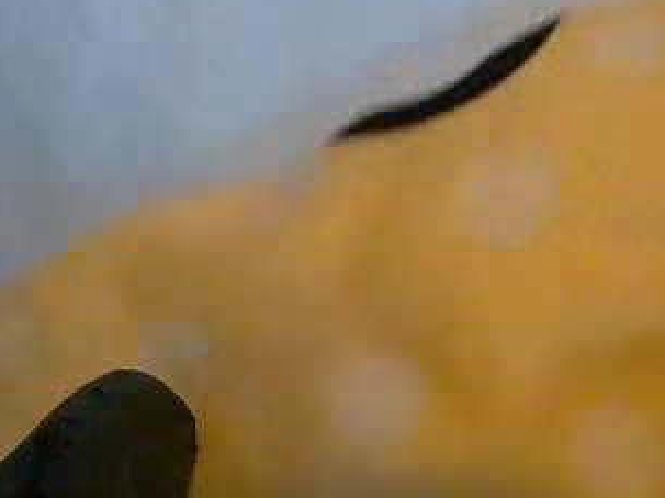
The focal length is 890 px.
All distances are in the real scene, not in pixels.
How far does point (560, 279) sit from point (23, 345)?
0.073 m

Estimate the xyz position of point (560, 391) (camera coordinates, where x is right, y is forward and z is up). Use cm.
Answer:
(2.5, 9.6, -1.6)

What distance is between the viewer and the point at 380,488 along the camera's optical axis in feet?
0.319

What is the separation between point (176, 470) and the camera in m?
0.099

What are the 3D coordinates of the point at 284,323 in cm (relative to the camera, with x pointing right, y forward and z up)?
(-0.6, 10.8, -0.9)

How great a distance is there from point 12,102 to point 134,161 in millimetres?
23

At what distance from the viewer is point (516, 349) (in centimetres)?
9.7

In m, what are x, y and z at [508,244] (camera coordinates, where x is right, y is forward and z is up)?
(0.020, 0.101, 0.000)

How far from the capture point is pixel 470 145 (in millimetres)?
105

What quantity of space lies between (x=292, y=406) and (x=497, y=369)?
0.081 feet

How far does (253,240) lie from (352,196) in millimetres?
14

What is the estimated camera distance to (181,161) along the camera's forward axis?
0.141m

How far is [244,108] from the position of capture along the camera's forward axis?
14.0cm

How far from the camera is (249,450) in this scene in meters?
0.105

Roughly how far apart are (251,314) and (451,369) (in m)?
0.027

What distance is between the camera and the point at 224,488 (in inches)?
4.10

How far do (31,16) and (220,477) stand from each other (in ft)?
0.275

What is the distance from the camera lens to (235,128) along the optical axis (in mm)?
139
